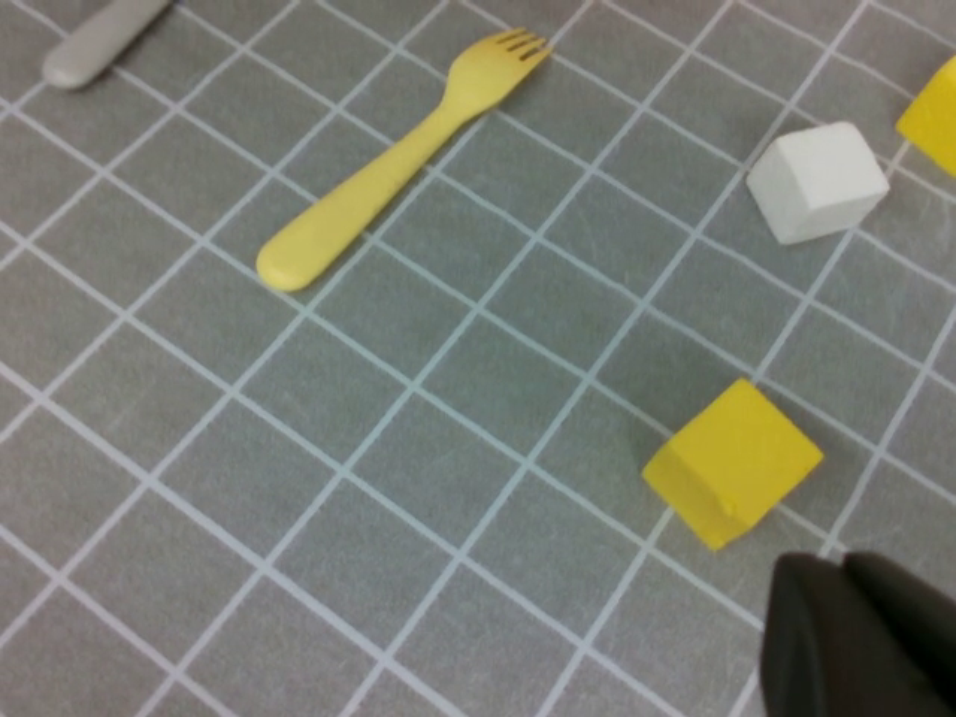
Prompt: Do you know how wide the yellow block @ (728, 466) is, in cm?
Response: about 5.0 cm

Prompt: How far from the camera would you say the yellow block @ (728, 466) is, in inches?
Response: about 11.8 in

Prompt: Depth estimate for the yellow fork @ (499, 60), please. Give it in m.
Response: about 0.397 m

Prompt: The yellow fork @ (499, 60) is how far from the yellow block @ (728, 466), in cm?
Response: about 20.7 cm

